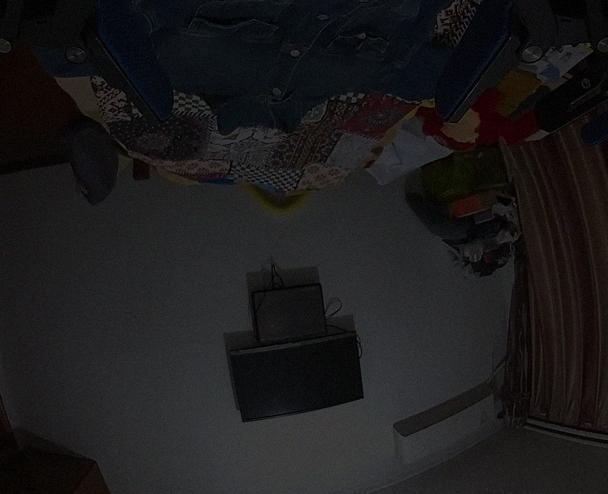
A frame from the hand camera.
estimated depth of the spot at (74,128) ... 1.2 m
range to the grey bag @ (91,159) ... 1.4 m
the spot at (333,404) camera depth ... 1.7 m
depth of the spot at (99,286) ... 1.5 m
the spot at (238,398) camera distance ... 1.6 m
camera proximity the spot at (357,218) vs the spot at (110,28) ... the spot at (110,28)
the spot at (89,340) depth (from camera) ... 1.5 m
